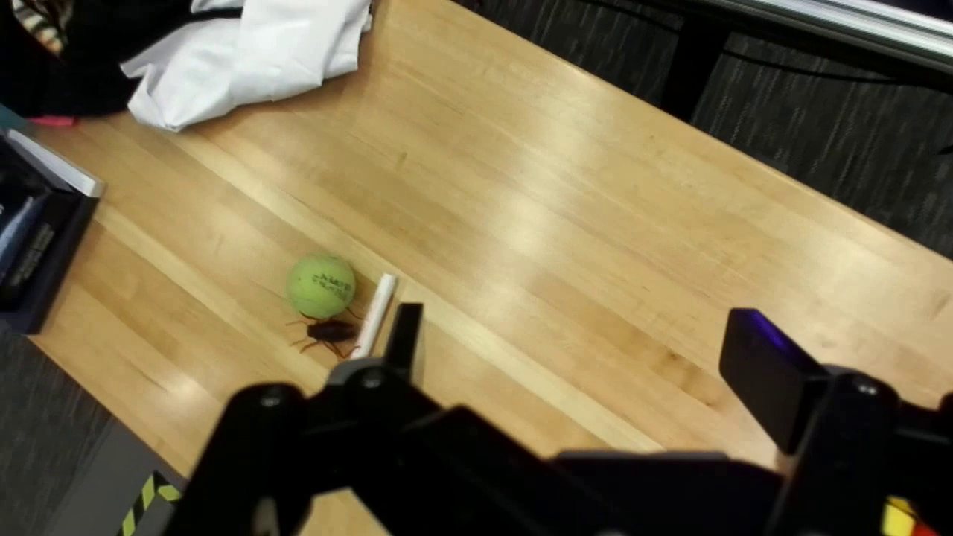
Query: From this photo, how wide is the green tennis ball at (322, 285), in centimeters? No need to be exact. Just the number.
Result: 6
